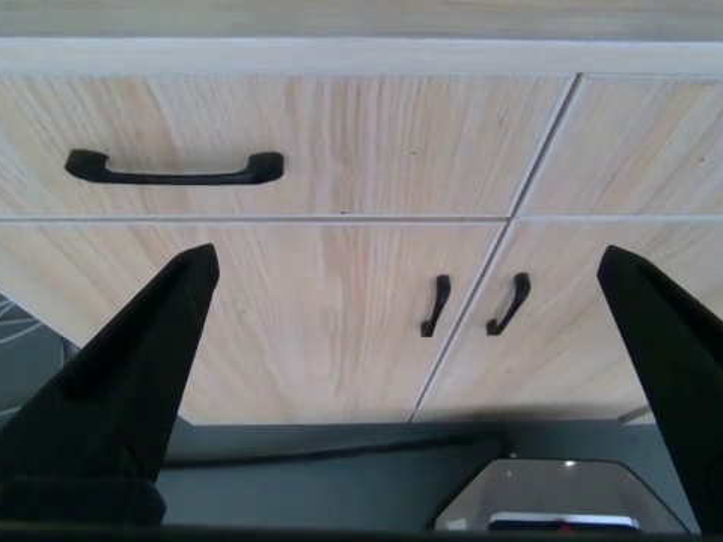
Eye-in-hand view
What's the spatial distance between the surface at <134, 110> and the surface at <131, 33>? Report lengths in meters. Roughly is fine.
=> 0.05
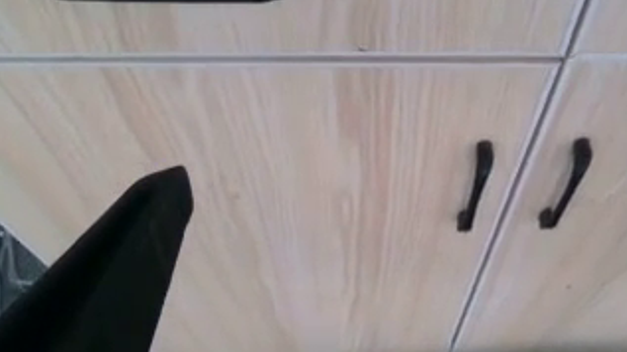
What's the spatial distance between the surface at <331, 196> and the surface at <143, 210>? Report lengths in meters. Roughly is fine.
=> 0.42
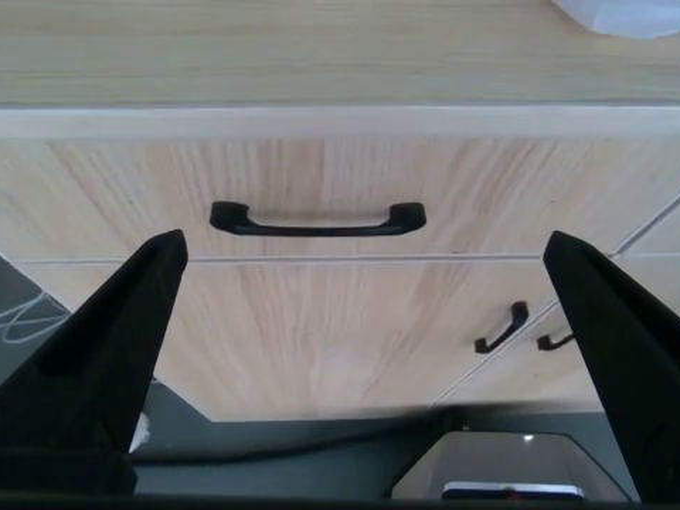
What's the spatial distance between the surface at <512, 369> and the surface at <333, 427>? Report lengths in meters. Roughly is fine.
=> 0.43
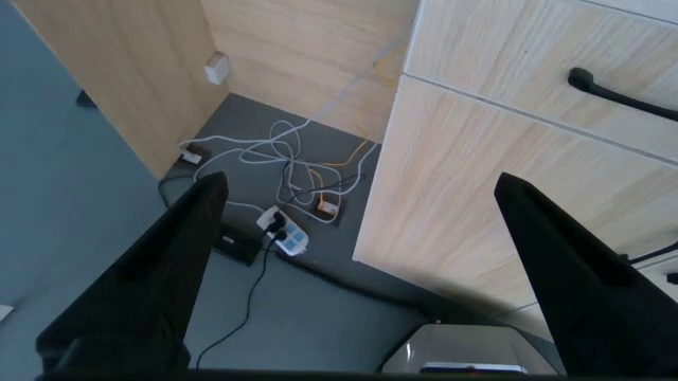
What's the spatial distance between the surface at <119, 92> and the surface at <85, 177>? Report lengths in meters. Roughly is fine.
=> 0.40
